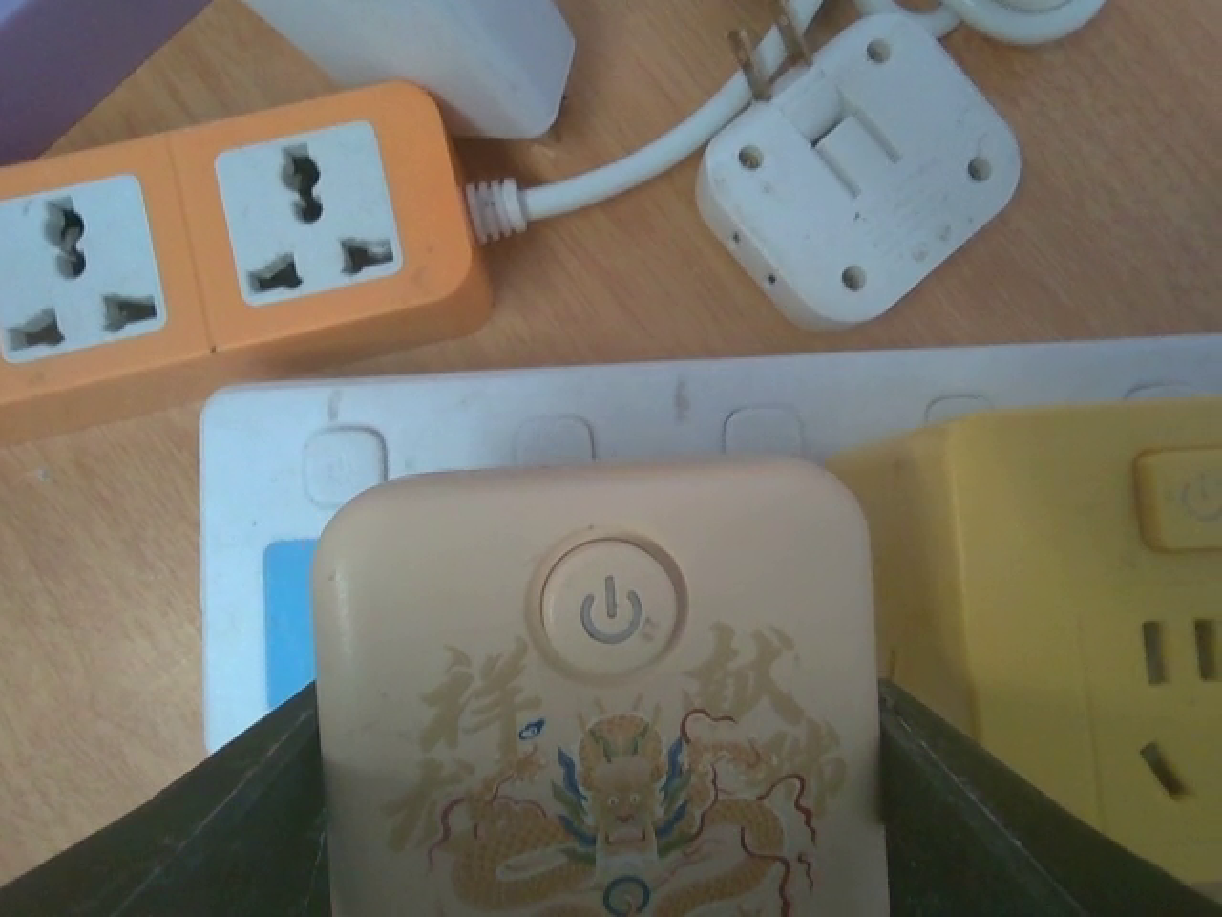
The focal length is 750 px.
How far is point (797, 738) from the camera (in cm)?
7.3
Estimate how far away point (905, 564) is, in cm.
10.8
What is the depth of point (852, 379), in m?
0.15
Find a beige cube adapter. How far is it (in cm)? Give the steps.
Position in the image: (600, 688)
Edge pixels: (320, 709), (875, 685)
Size in pixels = √((875 − 320)² + (709 − 685)²) = 556 px
Real size ≈ 5.2 cm
Depth = focal length × real size / size in pixels = 750 × 5.2 / 556 = 7.0 cm
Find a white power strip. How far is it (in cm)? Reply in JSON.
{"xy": [291, 449], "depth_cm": 15.0}
